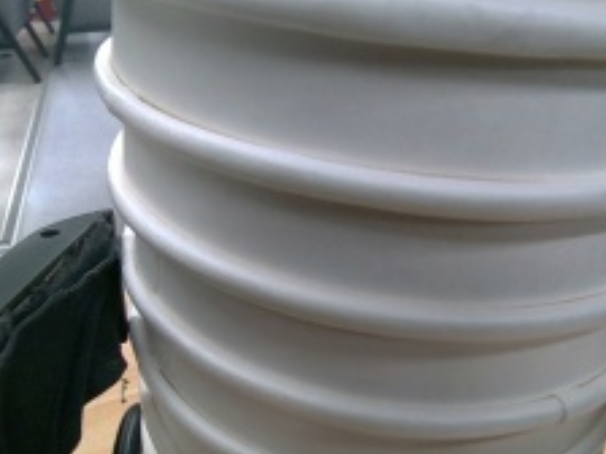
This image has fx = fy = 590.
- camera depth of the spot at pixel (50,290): 3 inches
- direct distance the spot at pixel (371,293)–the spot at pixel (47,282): 2 inches
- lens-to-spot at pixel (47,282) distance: 3 inches
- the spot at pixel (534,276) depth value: 2 inches
